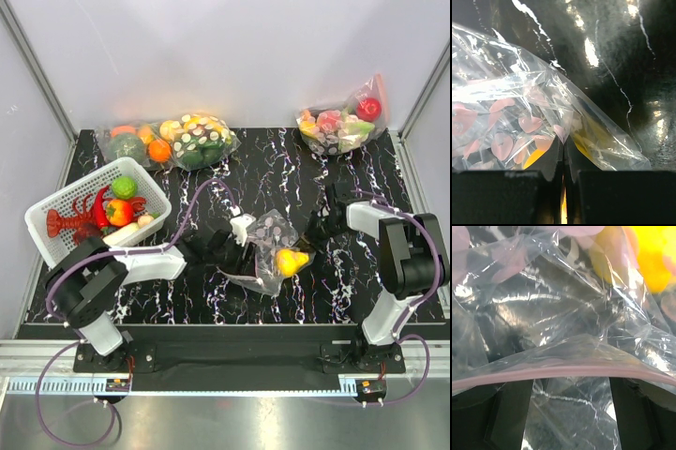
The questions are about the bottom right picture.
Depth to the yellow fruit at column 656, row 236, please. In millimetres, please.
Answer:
That's 159 mm.
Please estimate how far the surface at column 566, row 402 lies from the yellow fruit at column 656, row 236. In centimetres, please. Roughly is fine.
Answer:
Close to 15 cm.
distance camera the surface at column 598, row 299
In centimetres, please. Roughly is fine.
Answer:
Looks like 18 cm.
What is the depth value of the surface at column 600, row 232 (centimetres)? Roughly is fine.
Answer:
The depth is 17 cm.
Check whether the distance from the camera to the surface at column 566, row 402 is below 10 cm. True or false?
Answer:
false
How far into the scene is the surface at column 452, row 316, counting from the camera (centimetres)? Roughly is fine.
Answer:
Looks like 15 cm.
